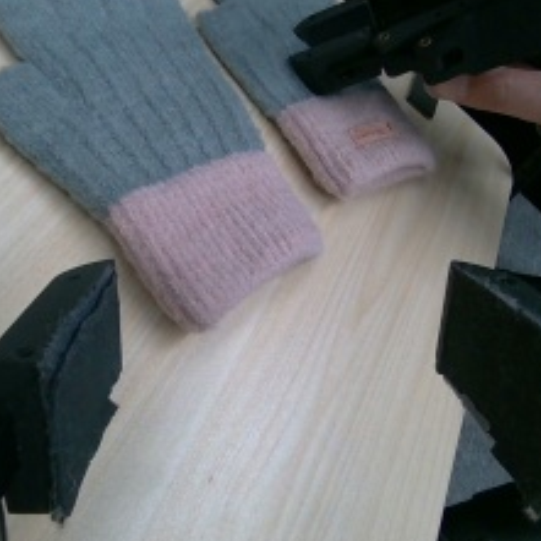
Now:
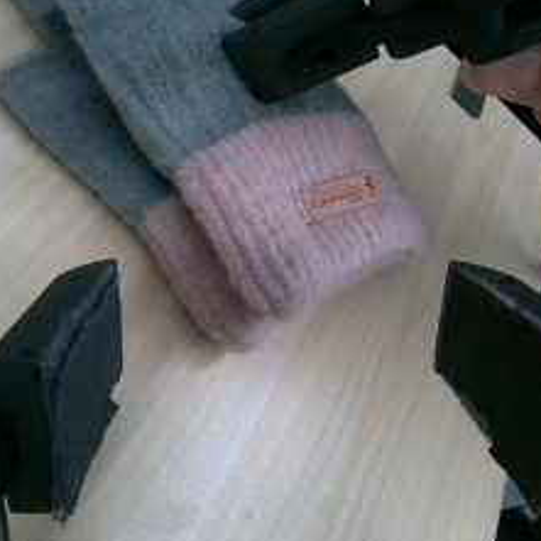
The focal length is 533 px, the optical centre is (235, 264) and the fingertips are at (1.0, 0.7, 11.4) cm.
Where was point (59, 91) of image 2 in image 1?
[31, 101]
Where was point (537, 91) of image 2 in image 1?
[467, 98]
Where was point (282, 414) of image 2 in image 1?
[242, 389]
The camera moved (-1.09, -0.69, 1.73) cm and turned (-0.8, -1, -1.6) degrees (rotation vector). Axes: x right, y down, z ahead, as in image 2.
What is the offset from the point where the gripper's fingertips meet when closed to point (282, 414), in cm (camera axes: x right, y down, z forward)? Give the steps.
Same point in image 1: (242, 389)
Lens distortion: small
With the camera's turn undone = (242, 389) rotated by (0.8, 1, 1.6) degrees = (248, 381)
Shift in x = 248 - 282 = -34 px
Pixels from centre = 248 - 235 = 13 px
Depth = (focal length * move right - pixels from centre * move ahead) / shift = (533 * (-1.09) - 13 * 1.73) / (-34) = (-580.97 - 22.49) / (-34) = -603.46 / (-34) = 17.7 cm
Right of the camera = (x - centre x) * depth / focal length = (282 - 235) * 17.7 / 533 = 1.6 cm
Down from the camera = (y - centre y) * depth / focal length = (414 - 264) * 17.7 / 533 = 5.0 cm
From the fingertips = (right, down, depth) - fingertips = (1.6, 5.0, 17.7) - (1.0, 0.7, 11.4) = (0.6, 4.3, 6.3) cm
Would the fingertips close on that exact spot? no
